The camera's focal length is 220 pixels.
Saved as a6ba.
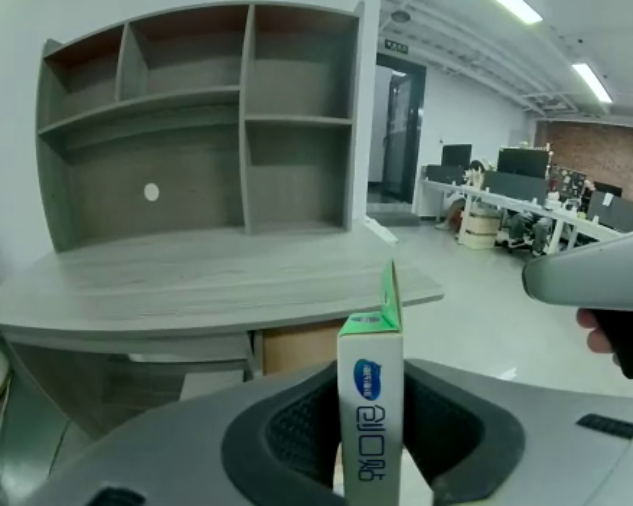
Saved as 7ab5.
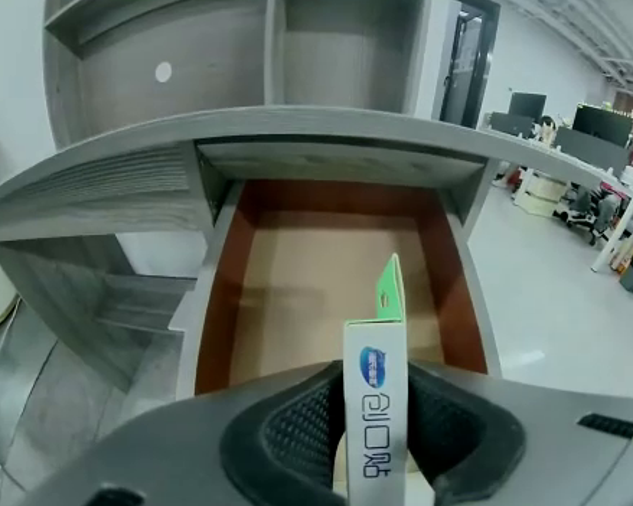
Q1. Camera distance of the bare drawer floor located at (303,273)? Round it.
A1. 0.2 m

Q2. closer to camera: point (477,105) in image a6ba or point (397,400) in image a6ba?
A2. Point (397,400) in image a6ba

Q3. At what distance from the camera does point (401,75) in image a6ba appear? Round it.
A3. 3.0 m

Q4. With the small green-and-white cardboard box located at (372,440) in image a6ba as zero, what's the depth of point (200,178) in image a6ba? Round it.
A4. 0.5 m

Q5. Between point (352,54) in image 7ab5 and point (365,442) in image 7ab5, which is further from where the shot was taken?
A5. Point (352,54) in image 7ab5

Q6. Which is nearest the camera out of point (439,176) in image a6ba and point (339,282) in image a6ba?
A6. Point (339,282) in image a6ba

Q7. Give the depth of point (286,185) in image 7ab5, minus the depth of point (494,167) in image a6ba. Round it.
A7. -1.7 m

